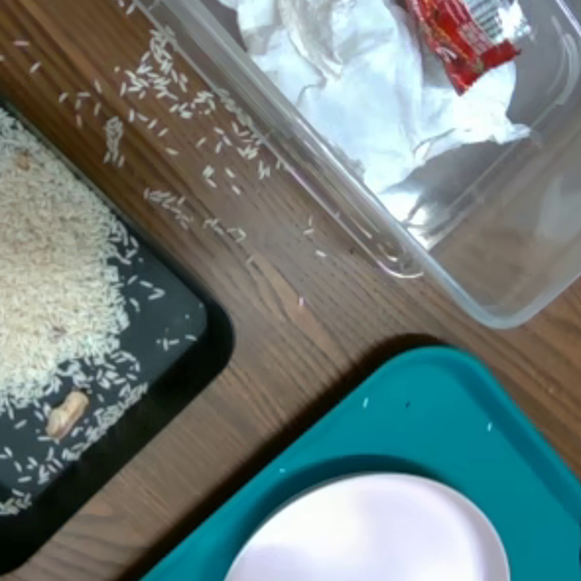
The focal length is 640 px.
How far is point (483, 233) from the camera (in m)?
0.370
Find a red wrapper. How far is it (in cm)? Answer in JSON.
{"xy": [461, 4], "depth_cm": 31.3}
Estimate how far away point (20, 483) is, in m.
0.344
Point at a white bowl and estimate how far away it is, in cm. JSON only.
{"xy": [373, 560], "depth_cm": 39.3}
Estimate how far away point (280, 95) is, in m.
0.297
